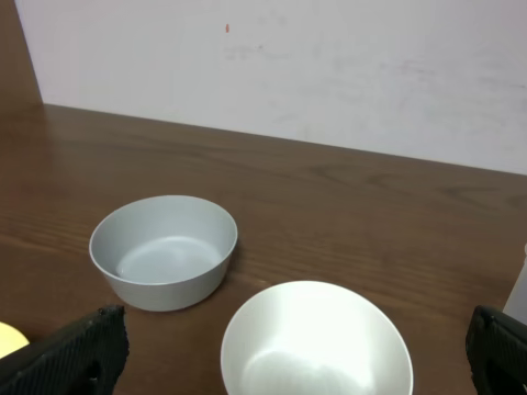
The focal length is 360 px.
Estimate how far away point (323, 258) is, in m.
0.367
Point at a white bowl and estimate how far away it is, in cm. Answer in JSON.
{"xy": [313, 343], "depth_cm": 27.5}
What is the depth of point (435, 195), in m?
0.504
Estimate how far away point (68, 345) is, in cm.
7.2
